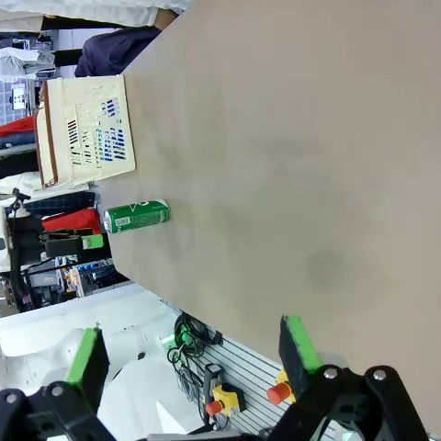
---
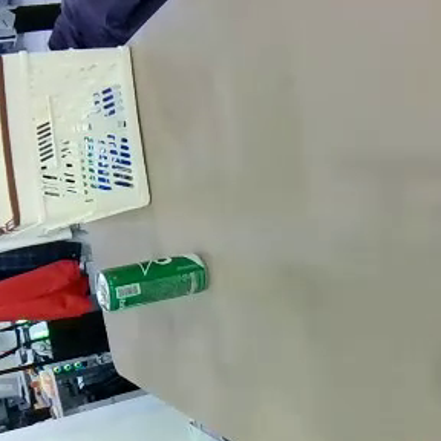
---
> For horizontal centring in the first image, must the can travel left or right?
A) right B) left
A
